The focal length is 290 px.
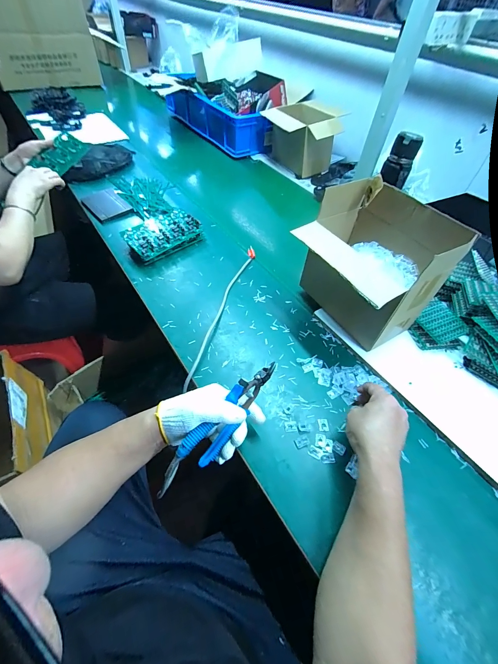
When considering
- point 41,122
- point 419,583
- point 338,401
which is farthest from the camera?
point 41,122

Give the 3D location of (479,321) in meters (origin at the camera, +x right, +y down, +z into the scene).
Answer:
(0.450, -0.020, 0.563)

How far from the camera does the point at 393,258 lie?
572 mm

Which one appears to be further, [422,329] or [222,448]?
[422,329]

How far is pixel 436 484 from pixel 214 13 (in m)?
1.921

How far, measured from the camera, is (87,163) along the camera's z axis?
37.86 inches

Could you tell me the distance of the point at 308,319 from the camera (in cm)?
63.4

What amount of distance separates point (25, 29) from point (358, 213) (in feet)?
5.917

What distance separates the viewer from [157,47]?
1812 millimetres

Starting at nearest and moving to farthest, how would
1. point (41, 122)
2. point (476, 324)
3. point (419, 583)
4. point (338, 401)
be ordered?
1. point (419, 583)
2. point (338, 401)
3. point (476, 324)
4. point (41, 122)

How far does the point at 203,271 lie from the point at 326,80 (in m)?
0.914

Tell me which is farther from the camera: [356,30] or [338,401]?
[356,30]

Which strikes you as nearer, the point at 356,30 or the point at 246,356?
the point at 246,356

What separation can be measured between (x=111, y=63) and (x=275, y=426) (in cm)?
243.1

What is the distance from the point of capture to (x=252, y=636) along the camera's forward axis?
0.405 metres

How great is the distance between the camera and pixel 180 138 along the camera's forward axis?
128.6cm

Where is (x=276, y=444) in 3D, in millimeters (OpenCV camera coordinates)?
(45, 182, 470)

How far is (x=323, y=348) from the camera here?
585mm

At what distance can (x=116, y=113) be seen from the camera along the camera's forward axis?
1533mm

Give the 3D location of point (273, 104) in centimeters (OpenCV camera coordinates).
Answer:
(8.9, -83.5, 106.4)

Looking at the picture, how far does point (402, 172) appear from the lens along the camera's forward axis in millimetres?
784

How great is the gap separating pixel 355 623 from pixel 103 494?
0.334 metres

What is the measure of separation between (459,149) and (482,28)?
270 millimetres
